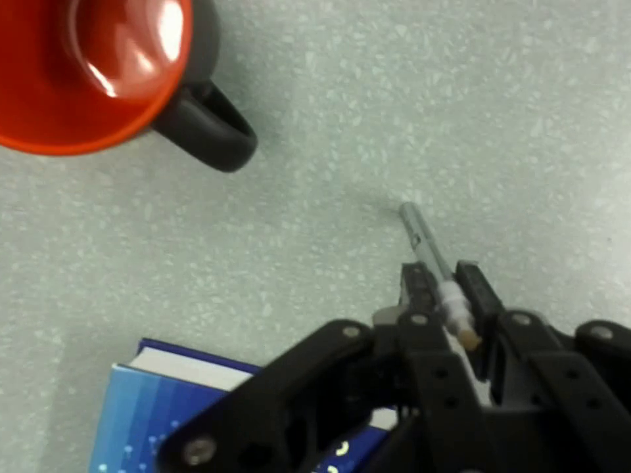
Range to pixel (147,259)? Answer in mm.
about 262 mm

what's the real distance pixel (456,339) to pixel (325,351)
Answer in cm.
about 5.6 cm

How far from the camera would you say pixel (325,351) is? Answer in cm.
about 11.3 cm

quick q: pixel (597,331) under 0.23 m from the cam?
yes

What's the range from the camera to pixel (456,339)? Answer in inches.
about 5.9 in

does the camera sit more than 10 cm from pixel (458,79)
yes

